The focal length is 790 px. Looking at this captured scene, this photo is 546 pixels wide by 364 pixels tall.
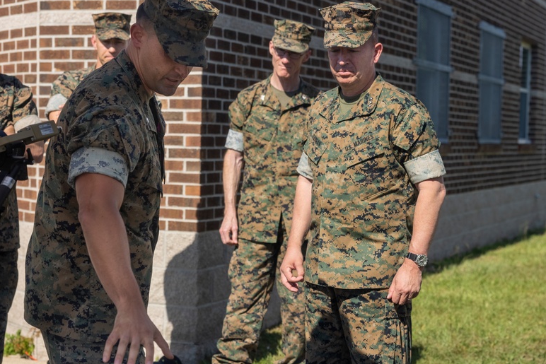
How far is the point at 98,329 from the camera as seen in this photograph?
2.78 metres

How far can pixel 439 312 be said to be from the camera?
26.0 feet

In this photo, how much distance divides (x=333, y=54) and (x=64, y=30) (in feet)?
9.78

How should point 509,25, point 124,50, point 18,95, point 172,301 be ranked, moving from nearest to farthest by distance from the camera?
point 124,50 → point 18,95 → point 172,301 → point 509,25

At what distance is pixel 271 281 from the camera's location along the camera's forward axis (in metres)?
5.37

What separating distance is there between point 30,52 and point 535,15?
12.0m

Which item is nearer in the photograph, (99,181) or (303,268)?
(99,181)

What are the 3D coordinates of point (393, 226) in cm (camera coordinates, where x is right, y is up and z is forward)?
(58, -22, 383)

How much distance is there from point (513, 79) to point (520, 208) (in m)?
2.40

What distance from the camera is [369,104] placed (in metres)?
3.87

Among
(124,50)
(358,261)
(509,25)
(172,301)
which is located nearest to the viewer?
(124,50)

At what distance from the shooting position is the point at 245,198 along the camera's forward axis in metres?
5.48

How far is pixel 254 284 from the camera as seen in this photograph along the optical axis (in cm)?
524

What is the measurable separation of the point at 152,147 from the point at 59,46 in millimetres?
3717

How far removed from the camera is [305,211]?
419cm

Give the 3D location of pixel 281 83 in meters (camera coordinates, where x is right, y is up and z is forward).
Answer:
(0.06, 0.68, 5.46)

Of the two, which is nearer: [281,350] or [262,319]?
[262,319]

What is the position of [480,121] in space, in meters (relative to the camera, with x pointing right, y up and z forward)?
(3.34, 0.98, 12.83)

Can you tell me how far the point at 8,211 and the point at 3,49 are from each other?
2.61 m

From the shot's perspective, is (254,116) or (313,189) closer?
(313,189)

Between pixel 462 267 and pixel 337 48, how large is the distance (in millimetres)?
7373

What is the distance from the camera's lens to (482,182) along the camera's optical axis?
12775mm

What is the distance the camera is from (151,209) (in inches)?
112
